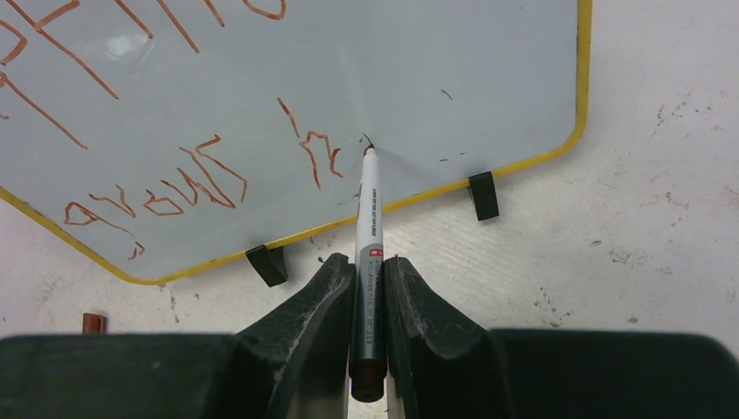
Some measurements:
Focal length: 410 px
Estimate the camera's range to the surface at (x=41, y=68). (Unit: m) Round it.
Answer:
~0.17 meters
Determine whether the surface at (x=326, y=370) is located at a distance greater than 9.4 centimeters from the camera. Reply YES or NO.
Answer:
NO
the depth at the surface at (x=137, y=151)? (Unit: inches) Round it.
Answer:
~8 inches
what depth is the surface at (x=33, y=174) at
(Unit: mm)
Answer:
~209 millimeters
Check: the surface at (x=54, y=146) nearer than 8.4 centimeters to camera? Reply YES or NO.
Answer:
NO
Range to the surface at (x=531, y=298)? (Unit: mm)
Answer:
~238 millimeters
